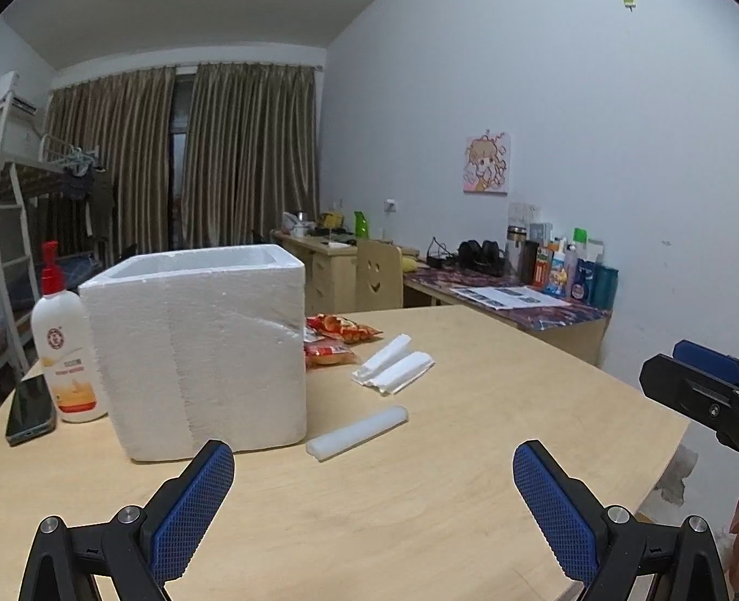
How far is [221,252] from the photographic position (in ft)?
1.157

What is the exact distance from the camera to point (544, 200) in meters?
1.182

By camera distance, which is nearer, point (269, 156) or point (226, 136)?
point (226, 136)

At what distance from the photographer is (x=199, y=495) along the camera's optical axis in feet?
0.252

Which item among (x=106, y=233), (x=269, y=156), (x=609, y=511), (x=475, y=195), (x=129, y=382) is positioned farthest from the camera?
(x=269, y=156)

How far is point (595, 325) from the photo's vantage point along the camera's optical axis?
0.902 metres

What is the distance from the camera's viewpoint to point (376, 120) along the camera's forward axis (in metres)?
2.357

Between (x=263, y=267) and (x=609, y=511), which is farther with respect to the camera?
(x=263, y=267)

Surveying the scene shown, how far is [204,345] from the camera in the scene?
0.725ft

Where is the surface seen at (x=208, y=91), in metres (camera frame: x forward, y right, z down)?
(2.807, -1.712, -2.334)

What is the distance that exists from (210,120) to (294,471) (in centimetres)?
377.6

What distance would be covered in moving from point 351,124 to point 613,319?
8.737 feet

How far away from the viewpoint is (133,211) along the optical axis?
9.188ft

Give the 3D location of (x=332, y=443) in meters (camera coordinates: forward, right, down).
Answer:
(0.270, -0.033, 0.123)

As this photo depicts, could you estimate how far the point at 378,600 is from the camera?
13.4 centimetres

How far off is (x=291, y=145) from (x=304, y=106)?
514 millimetres

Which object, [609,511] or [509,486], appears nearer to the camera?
[609,511]

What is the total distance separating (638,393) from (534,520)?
0.365 metres

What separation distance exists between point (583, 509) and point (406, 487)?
0.199 metres

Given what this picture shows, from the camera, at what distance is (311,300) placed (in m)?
2.213

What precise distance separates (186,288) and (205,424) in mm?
112

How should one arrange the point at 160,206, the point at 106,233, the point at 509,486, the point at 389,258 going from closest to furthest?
the point at 509,486 → the point at 389,258 → the point at 106,233 → the point at 160,206

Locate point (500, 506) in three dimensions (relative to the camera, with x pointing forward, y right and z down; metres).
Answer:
(0.209, 0.103, 0.156)
